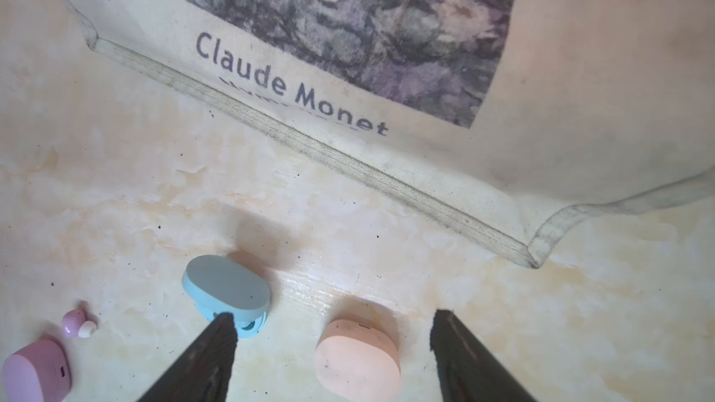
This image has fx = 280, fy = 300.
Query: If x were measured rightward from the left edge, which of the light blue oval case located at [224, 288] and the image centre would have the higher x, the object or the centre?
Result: the centre
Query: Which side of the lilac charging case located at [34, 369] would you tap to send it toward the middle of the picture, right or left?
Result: left
